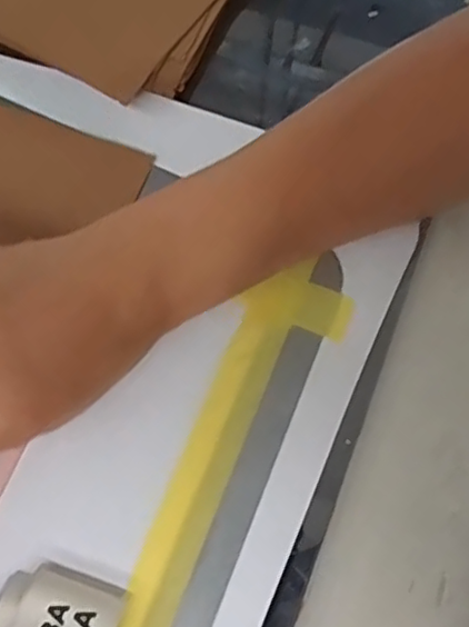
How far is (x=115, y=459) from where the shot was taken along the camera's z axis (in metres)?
0.319

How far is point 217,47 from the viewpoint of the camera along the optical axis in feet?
1.309

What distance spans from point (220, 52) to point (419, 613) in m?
0.315

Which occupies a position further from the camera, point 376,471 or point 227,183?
point 376,471

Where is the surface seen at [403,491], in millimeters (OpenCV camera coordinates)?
(79, 84, 325)

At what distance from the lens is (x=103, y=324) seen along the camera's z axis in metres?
0.270

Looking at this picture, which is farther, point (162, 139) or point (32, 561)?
point (162, 139)

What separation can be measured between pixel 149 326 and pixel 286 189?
8.3 centimetres

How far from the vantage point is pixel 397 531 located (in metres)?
0.318

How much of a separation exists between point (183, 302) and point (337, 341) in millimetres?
85

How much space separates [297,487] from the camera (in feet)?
1.013

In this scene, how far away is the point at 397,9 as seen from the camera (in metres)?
0.417

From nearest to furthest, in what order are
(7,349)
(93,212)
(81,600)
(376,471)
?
1. (7,349)
2. (81,600)
3. (376,471)
4. (93,212)

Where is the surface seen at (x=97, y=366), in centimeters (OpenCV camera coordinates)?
(-5.5, 2.1, 26.8)

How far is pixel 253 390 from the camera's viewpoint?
1.068ft

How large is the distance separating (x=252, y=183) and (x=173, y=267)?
0.049 meters

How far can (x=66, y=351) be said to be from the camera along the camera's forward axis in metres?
0.259

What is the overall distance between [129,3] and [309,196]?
213 millimetres

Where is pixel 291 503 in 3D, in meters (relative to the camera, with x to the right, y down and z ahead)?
(0.025, 0.086, 0.306)

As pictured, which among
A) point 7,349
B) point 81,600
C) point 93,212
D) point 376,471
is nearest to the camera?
point 7,349

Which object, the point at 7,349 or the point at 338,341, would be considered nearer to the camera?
the point at 7,349

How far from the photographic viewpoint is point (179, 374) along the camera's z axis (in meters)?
0.334

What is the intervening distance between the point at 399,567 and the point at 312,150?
0.190 metres
